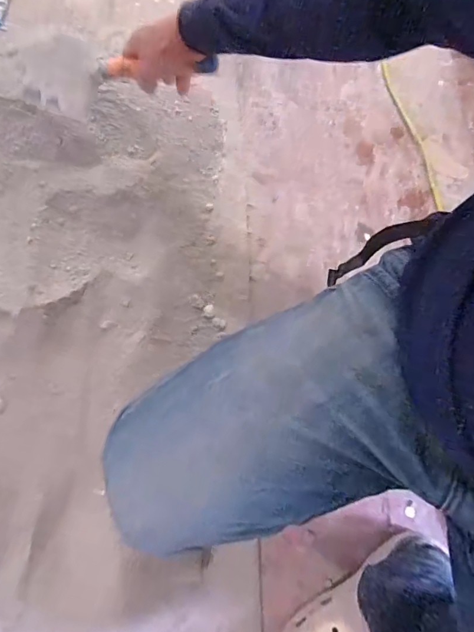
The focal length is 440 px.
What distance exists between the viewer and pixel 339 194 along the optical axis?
0.78 m

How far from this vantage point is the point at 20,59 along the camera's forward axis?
0.53 meters

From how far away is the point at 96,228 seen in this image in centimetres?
65.6

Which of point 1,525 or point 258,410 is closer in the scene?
point 258,410

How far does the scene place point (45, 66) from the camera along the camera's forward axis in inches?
21.49

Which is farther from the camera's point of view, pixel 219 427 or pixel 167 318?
pixel 167 318

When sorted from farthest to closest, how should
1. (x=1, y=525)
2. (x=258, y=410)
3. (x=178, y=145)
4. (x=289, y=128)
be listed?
(x=289, y=128) > (x=178, y=145) > (x=1, y=525) > (x=258, y=410)

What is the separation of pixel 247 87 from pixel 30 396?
2.133 ft

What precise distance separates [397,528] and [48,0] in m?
1.12

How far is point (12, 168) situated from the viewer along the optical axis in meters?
0.65

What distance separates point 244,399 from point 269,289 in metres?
0.36

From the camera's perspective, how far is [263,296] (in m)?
0.73

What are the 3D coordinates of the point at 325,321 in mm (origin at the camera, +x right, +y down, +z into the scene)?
(77, 0, 412)

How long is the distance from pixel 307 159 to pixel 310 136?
0.05m

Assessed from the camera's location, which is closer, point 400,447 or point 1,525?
point 400,447

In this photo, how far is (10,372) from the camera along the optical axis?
0.63 meters

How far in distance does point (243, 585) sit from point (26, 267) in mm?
525

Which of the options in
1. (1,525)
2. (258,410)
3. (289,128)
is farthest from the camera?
(289,128)

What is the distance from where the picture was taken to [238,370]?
399 millimetres

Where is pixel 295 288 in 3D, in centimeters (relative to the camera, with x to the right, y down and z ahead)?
(9.4, -5.1, 74.2)

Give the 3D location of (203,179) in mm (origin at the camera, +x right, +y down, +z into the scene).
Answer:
(-56, -235, 717)

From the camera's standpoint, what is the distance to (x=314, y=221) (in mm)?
775

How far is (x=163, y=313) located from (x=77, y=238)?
182 millimetres
